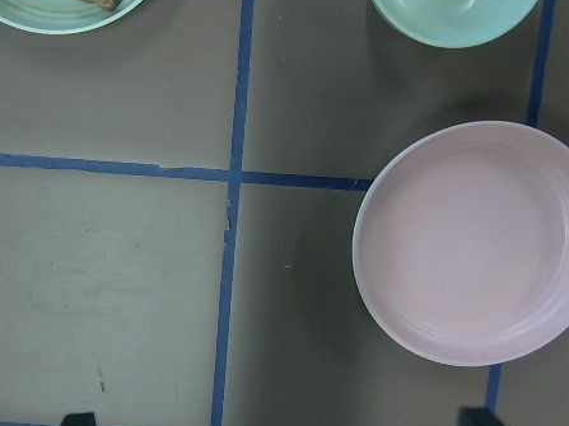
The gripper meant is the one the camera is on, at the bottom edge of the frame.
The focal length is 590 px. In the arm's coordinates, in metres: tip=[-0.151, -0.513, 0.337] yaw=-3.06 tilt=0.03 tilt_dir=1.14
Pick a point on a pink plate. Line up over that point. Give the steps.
Pink plate: at (483, 225)
Going straight down, the gripper lands at: (247, 227)
Gap right in the picture ≈ 0.198 m
Gap up in the picture ≈ 0.001 m
Picture right, in the arm's axes = (cos(yaw), sin(yaw)) = (cos(-3.06), sin(-3.06)) = (-0.997, -0.082)
Picture up, in the arm's axes = (-sin(yaw), cos(yaw)) = (0.082, -0.997)
Move = gap right × picture right + gap up × picture up = 0.198 × (-0.997, -0.082) + 0.001 × (0.082, -0.997) = (-0.197, -0.017) m
Goal = tip + move = (-0.151, -0.513) + (-0.197, -0.017) = (-0.348, -0.530) m
Length of the move = √((-0.197)² + (-0.017)²) = 0.198 m
Lined up before the move (within 0.02 m)? 0.198 ≥ 0.02, so no
